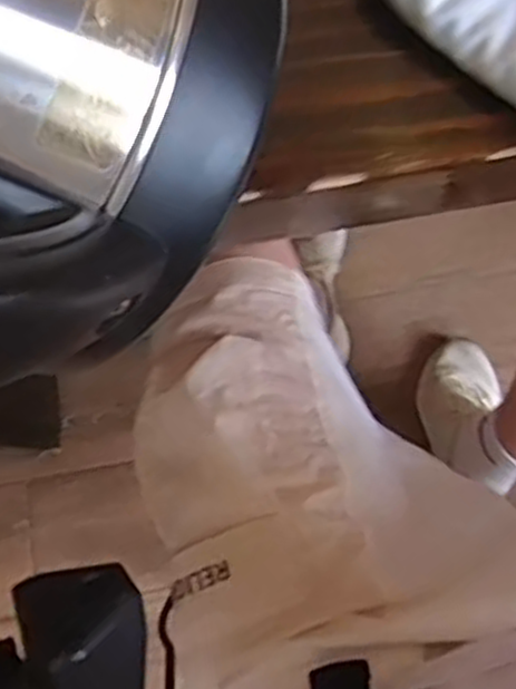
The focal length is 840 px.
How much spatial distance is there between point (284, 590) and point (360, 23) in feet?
1.059

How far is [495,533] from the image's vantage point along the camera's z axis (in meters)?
0.553

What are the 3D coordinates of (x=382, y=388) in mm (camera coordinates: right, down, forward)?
(152, 49, 1045)

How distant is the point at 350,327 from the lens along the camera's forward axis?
111.5 centimetres

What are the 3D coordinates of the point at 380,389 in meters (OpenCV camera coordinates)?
(0.149, 0.050, 1.045)

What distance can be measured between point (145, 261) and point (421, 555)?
401 mm

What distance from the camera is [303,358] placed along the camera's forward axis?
0.578 meters

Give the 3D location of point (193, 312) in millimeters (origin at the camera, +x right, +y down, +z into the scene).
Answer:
(-44, -24, 582)

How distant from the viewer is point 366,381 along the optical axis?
1065mm

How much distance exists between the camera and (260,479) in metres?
0.525

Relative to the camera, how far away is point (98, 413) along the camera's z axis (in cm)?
108.4

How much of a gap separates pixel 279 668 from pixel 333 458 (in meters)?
0.119

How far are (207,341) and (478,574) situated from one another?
217mm

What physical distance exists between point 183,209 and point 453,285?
3.216 ft

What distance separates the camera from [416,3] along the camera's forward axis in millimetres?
312

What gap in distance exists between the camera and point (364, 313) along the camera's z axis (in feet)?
3.659

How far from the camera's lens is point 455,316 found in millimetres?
1124

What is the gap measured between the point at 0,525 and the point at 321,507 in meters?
0.633
